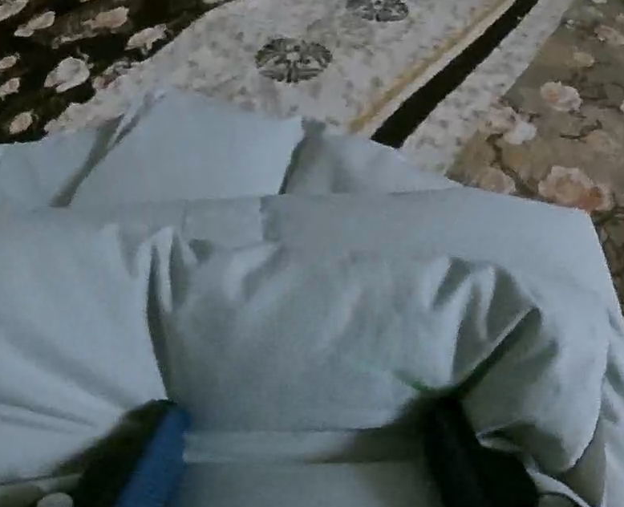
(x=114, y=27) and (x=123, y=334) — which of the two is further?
(x=114, y=27)

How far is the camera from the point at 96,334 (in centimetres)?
10.6

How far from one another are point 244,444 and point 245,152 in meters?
0.114

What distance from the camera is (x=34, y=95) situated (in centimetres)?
28.8

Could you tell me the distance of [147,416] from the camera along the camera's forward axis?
105mm

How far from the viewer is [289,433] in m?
0.110

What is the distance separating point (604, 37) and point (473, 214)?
14.03 inches

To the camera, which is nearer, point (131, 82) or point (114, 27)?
point (131, 82)

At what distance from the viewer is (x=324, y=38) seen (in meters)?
0.310

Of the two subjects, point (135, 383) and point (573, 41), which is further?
point (573, 41)

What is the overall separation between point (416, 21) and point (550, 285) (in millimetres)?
289

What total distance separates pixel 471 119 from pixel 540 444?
0.213 m

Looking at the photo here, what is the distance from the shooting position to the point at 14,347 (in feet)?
0.325

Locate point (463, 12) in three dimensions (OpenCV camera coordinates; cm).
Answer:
(12.0, -19.3, 34.7)

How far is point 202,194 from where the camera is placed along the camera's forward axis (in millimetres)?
174

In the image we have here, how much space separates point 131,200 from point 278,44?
18.3cm

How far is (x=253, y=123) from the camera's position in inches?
7.75

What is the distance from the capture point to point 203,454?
0.360ft

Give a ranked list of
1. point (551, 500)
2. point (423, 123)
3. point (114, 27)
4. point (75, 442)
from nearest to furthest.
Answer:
point (551, 500), point (75, 442), point (423, 123), point (114, 27)

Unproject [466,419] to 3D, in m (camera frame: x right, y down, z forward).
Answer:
(0.034, 0.036, 0.102)

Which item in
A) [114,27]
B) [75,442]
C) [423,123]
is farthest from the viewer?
[114,27]

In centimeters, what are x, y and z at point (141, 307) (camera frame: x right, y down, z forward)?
(-4.0, 1.2, 11.1)

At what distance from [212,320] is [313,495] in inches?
1.79
